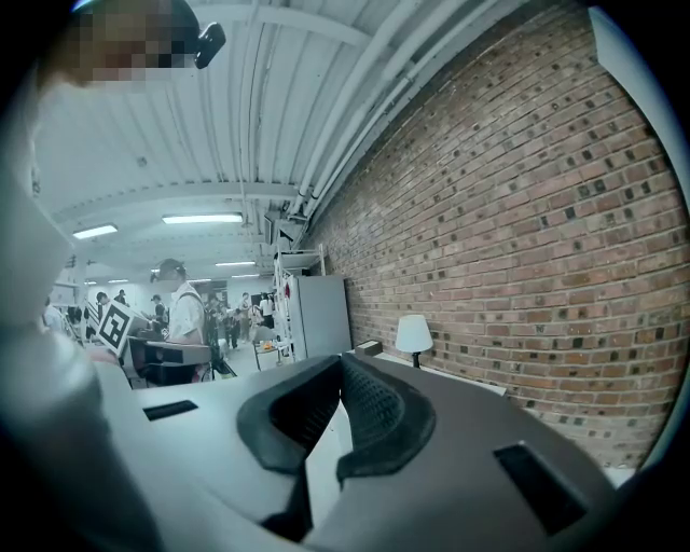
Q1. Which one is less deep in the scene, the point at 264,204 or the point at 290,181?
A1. I'd say the point at 290,181.

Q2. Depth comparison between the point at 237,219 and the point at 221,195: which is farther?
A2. The point at 237,219.

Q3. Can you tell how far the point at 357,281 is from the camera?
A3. The point at 357,281 sits about 1.62 meters away.

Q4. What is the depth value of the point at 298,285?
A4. It's about 1.51 meters away.

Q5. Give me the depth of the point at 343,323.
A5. 1.64 meters or so.

